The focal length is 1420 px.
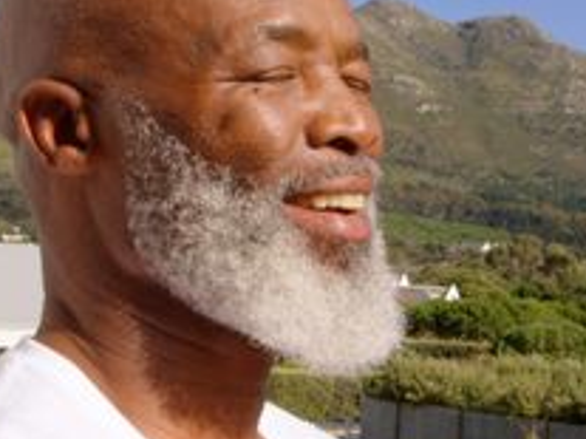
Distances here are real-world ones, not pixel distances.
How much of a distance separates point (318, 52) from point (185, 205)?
0.58 feet

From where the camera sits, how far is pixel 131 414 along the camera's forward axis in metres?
1.14

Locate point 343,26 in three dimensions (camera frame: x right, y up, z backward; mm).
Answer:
(42, 160, -1190)

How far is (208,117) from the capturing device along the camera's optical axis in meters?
1.10

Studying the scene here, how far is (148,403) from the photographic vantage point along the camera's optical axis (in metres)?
1.14

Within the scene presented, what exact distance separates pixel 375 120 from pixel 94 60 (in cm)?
24

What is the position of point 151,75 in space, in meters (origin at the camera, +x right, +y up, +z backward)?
(-0.11, 0.11, -1.11)

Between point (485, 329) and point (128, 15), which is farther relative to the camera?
point (485, 329)

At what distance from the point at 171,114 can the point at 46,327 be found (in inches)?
8.9

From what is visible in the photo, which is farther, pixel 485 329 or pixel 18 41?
pixel 485 329

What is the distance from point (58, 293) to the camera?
3.87 feet

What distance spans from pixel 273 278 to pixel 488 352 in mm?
31085

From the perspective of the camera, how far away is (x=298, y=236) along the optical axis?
112cm

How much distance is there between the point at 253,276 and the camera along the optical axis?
3.63 ft

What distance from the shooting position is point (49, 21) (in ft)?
3.78

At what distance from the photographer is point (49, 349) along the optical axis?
1135 mm

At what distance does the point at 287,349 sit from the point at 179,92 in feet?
0.72

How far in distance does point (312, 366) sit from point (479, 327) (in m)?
33.9

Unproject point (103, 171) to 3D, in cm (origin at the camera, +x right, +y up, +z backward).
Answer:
(-15, 4, -113)

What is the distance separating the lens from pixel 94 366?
1150 mm
